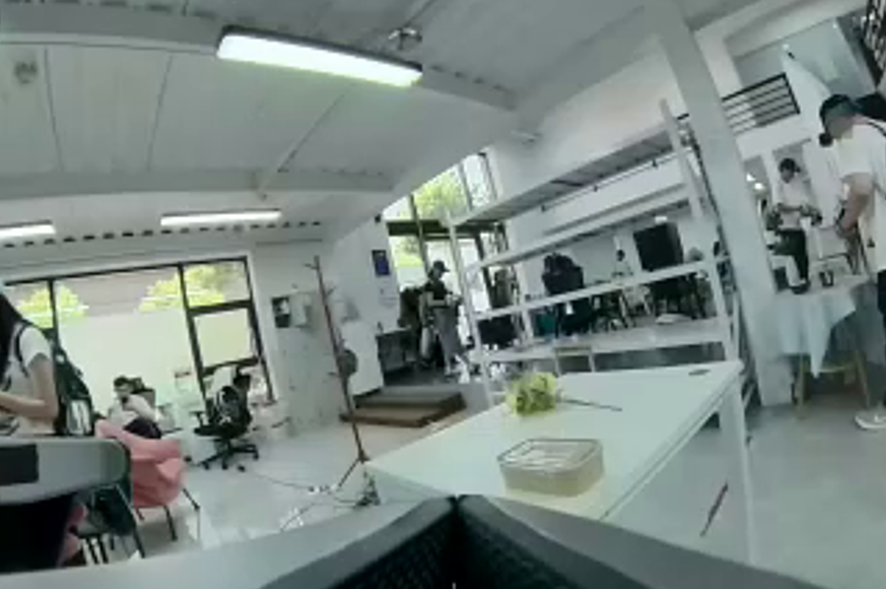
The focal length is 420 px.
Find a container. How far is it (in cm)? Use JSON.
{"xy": [551, 468], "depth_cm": 58.8}
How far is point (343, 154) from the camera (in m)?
4.002
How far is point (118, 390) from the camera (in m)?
3.984
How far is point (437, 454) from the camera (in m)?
0.927
